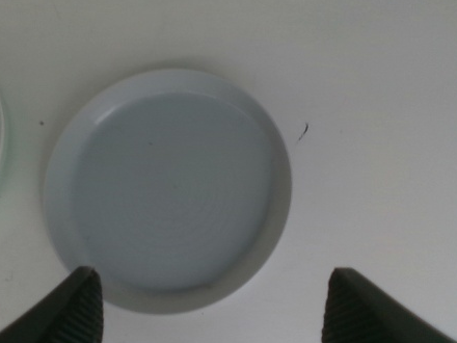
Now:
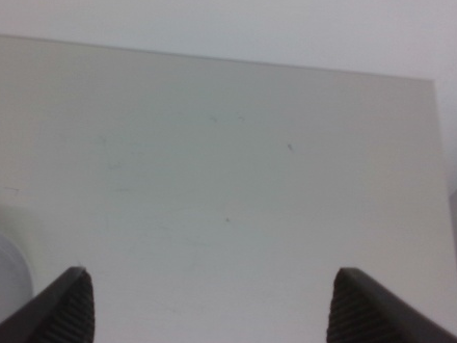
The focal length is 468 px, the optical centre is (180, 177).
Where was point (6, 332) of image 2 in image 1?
on the gripper
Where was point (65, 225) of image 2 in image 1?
[6, 20]
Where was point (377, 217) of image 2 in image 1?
out of view
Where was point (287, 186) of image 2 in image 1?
out of view
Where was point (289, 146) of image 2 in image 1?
out of view
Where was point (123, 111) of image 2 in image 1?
out of view
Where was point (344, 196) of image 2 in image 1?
out of view
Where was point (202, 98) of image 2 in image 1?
out of view
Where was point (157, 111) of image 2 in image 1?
out of view
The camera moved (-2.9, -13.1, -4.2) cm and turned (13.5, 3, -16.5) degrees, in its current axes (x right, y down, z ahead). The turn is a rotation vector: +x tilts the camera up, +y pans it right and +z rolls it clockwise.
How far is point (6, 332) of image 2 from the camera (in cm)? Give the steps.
Match in image 1: it moves with the camera, so can't triangulate
Estimated depth ≈ 8.3 cm
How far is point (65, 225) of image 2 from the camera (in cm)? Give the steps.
Match in image 1: (6, 20)
Lens distortion: small
Corrected for the turn = (6, 20) rotated by (-13.5, -3, 16.5) degrees = (24, 89)
Parallax in y = 89 − 225 = -136 px
Pixels from centre = 89 − 177 = -88 px
Depth = (focal length × move down − pixels from centre × move ahead) ÷ parallax = (468 × (-13.1) − (-88) × (-4.2)) ÷ (-136) = (-6130.8 − 369.6) ÷ (-136) = -6500.4 ÷ (-136) = 47.8 cm
